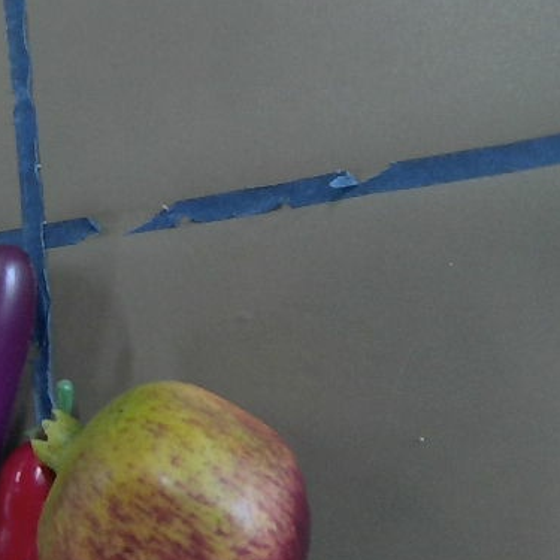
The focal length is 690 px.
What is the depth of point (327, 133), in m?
0.251
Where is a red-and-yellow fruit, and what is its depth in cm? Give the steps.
Location: (173, 478)
Opposite edges: (57, 474), (300, 474)
Apparent span = 300 - 57 = 243 px
True span ~ 7.0 cm
Depth = focal length * true span / apparent span = 690 * 7.0 / 243 = 19.9 cm
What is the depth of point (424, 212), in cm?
23.7
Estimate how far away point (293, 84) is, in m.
0.258
